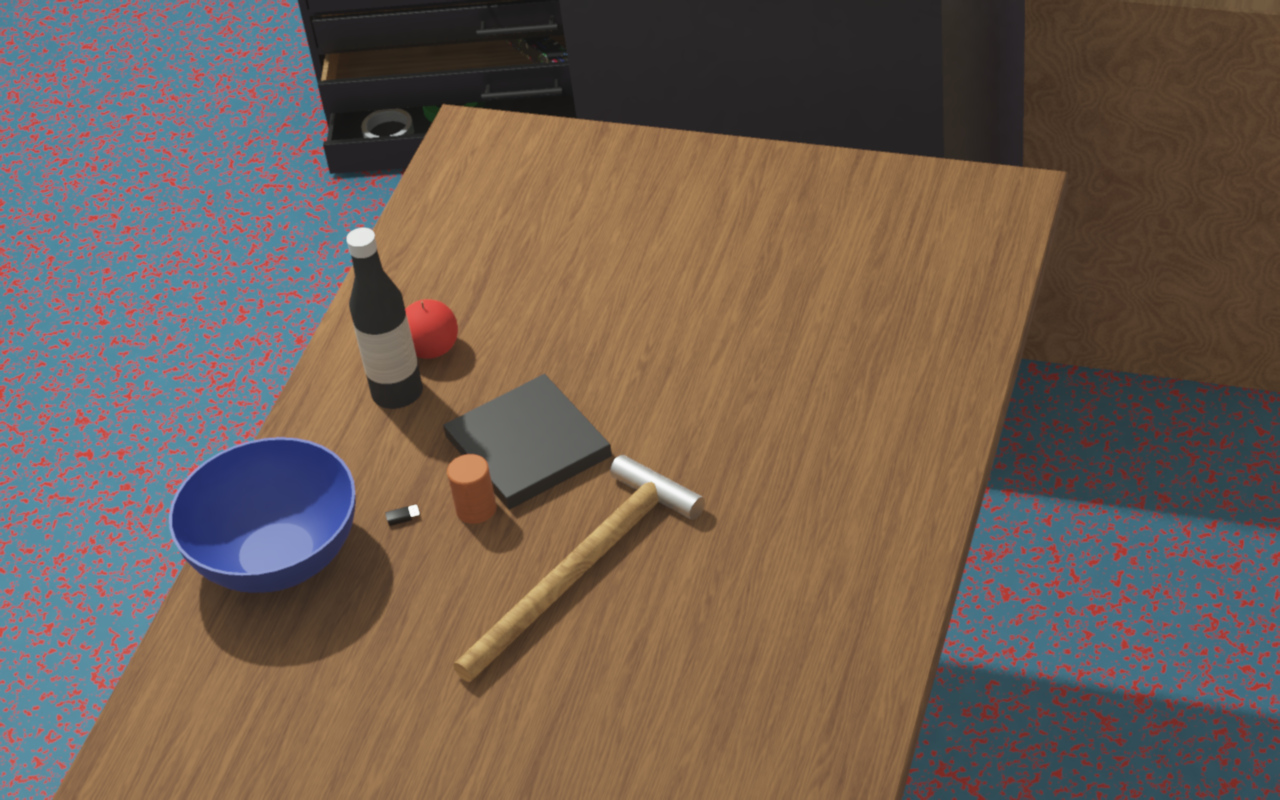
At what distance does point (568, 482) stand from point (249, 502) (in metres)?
0.348

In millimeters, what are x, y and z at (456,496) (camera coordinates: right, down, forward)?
(-196, 103, 2584)

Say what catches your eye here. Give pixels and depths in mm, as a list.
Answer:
- bottle (381, 327): 2661 mm
- hammer (582, 558): 2524 mm

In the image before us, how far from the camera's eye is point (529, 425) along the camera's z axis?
8.786 feet

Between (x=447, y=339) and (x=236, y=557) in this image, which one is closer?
(x=236, y=557)

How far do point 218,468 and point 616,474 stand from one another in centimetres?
43.0

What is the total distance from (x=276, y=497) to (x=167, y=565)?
3.885 ft

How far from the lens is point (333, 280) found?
13.824 ft

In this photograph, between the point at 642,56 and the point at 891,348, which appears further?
the point at 642,56

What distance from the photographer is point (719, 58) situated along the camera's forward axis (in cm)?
327.3

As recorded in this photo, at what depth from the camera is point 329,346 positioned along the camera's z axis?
2.835 meters

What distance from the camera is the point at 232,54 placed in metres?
4.729

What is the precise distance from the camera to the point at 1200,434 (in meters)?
3.745

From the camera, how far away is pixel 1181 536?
11.813 ft

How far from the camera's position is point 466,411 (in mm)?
2733

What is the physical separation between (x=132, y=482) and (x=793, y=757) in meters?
1.849

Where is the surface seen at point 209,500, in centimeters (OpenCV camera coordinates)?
(-46.5, 10.8, 261.6)

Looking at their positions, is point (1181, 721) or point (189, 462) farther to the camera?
point (189, 462)
